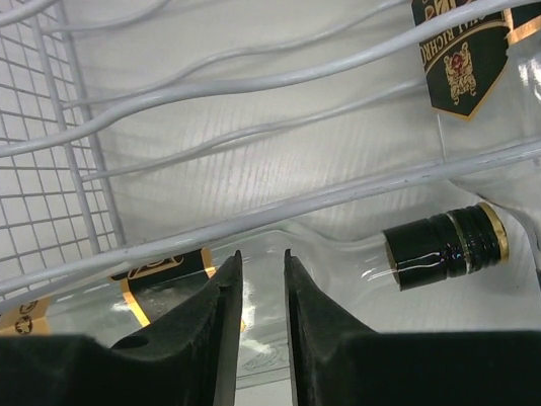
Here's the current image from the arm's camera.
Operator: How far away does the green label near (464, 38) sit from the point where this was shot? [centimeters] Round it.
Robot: 15cm
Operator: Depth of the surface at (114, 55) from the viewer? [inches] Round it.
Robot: 9in
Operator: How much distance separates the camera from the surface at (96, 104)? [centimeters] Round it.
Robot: 24cm
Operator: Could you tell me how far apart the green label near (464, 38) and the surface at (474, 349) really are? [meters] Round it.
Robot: 0.15m
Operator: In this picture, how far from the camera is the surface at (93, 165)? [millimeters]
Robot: 240mm
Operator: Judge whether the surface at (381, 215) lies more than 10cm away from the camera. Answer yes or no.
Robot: yes
